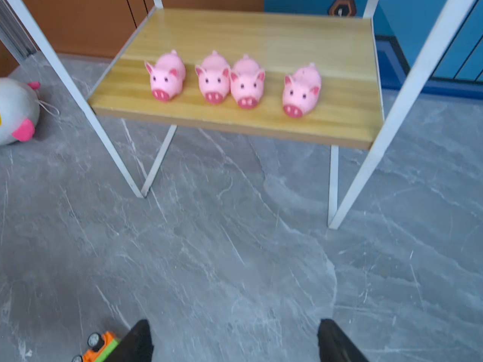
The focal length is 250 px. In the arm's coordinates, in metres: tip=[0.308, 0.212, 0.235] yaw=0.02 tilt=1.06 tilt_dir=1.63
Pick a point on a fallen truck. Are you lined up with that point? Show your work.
Fallen truck: pixel (93, 353)
Spot straight below the gripper: (252, 360)
Gap right in the picture ≈ -0.166 m
Gap up in the picture ≈ 0.003 m
Picture right, in the arm's axes = (cos(yaw), sin(yaw)) = (cos(0.02), sin(0.02)) = (1.000, 0.020)
Picture up, in the arm's axes = (-sin(yaw), cos(yaw)) = (-0.020, 1.000)
Move = gap right × picture right + gap up × picture up = -0.166 × (1.000, 0.020) + 0.003 × (-0.020, 1.000) = (-0.166, 0.000) m
New position = tip + move = (0.308, 0.212) + (-0.166, 0.000) = (0.142, 0.212) m
Distance to move = √((-0.166)² + 0.000²) = 0.166 m
Lined up (within 0.02 m)? 0.166 ≥ 0.02, so no
